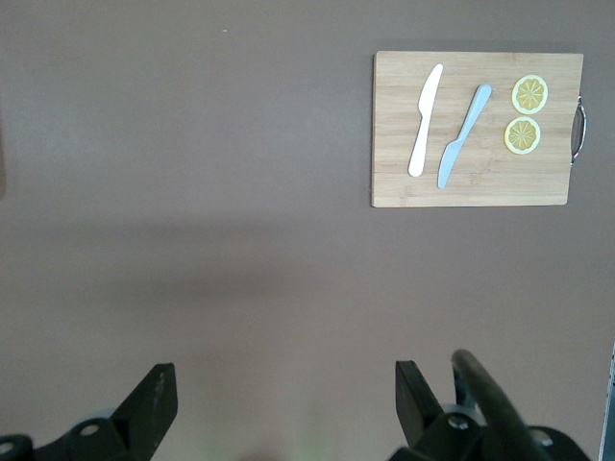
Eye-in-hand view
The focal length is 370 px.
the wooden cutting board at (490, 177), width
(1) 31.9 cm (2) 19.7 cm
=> 1
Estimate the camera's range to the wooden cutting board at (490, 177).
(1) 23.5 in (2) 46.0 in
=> 1
